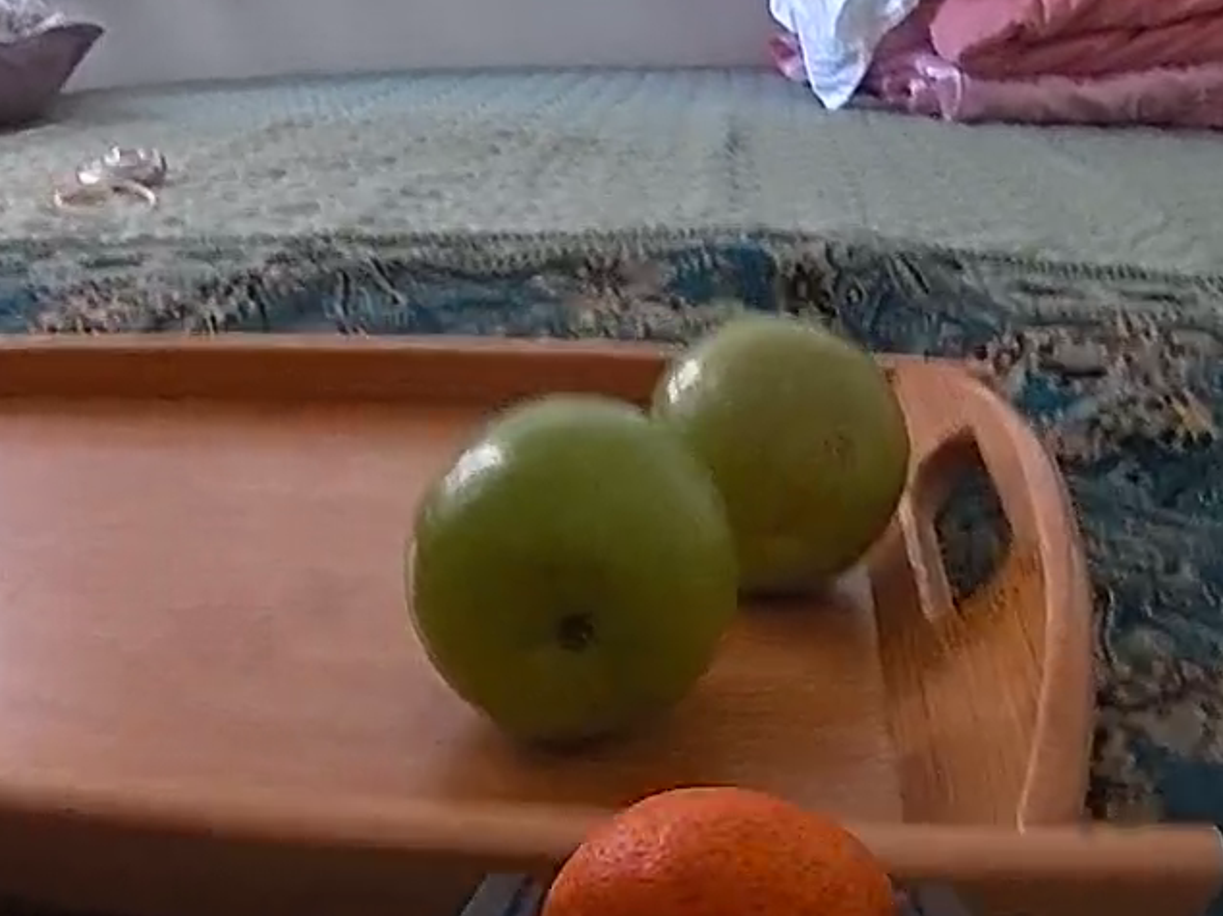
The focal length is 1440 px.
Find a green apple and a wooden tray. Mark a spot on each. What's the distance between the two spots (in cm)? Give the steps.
Green apple: at (570, 571), depth ≈ 23.2 cm
Wooden tray: at (153, 693), depth ≈ 26.7 cm
Offset across the image ≈ 9.1 cm
Depth offset = 26.7 - 23.2 = 3.5 cm
Distance = √(offset across the image² + depth offset²) = √(9.1² + 3.5²) = 9.7 cm
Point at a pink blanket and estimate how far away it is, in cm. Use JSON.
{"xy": [1106, 22], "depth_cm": 128.1}
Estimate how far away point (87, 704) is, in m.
0.26
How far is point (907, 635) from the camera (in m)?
0.29
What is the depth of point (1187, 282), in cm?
66.4
